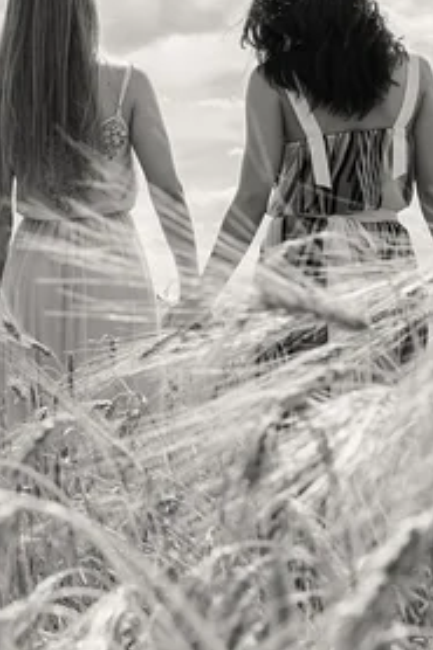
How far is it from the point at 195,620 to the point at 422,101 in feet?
9.64

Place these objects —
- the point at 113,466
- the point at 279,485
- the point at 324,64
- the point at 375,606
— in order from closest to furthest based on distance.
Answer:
the point at 375,606
the point at 279,485
the point at 113,466
the point at 324,64

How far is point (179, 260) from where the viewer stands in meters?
3.82

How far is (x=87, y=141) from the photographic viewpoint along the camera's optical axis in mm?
4204

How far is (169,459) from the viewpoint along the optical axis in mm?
2313

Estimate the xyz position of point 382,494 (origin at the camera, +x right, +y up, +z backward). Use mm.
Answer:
(186, -190, -1510)

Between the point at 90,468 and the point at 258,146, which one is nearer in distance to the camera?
the point at 90,468

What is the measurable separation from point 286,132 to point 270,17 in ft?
1.08

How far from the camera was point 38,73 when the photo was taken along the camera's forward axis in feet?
13.8

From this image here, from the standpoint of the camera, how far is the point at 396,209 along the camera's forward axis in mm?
3755

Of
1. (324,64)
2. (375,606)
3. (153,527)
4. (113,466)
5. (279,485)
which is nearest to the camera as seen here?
(375,606)

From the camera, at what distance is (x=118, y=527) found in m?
2.23

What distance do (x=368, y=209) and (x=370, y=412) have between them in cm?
226

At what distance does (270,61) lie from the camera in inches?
146

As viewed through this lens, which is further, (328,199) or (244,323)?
(328,199)

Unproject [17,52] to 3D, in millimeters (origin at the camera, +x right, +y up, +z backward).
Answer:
(-648, 890, -4238)

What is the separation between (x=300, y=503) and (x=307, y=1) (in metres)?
2.30

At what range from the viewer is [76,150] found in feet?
13.8

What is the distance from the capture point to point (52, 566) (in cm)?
272

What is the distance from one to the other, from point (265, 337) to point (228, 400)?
323mm

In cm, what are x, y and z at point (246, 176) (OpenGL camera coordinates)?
(9, 43, -381)

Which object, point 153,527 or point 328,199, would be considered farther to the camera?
point 328,199

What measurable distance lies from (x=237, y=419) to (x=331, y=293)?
0.25 meters
